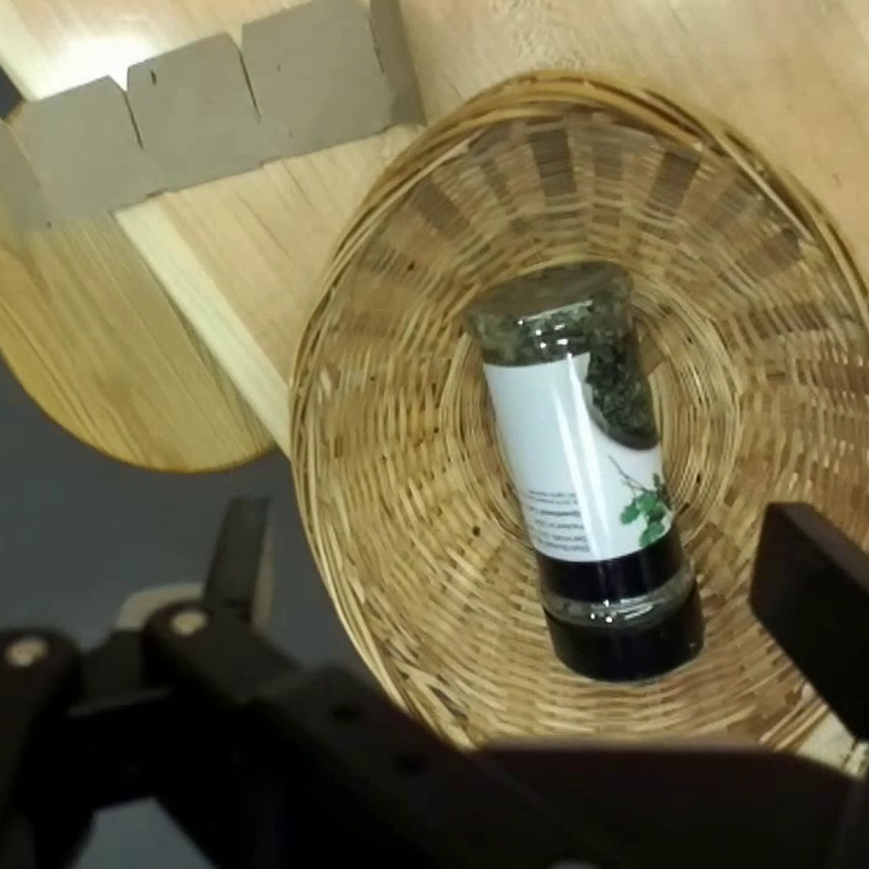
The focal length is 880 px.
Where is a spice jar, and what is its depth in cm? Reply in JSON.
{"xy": [552, 327], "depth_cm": 24.8}
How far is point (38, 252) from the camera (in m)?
0.71
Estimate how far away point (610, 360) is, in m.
0.25
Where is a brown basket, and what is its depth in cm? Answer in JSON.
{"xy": [573, 170], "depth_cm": 24.8}
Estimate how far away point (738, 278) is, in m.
0.26
